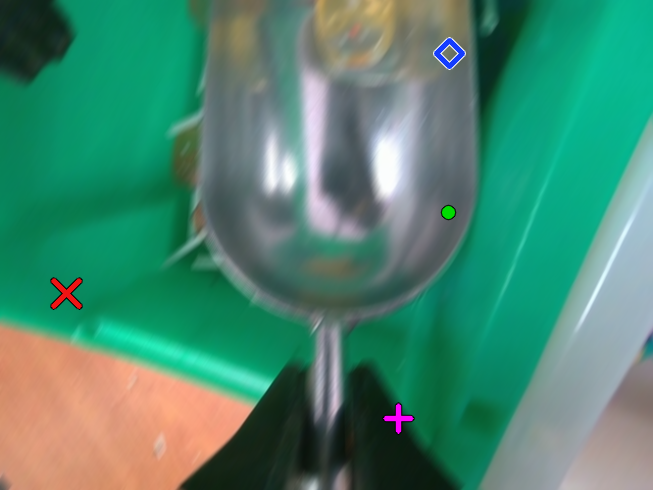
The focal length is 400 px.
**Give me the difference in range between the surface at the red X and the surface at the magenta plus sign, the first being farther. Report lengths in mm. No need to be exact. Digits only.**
52

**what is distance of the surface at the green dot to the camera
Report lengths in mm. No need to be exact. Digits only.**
86

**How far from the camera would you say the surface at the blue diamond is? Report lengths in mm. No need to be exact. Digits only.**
88

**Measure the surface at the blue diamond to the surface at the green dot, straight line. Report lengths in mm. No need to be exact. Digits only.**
35

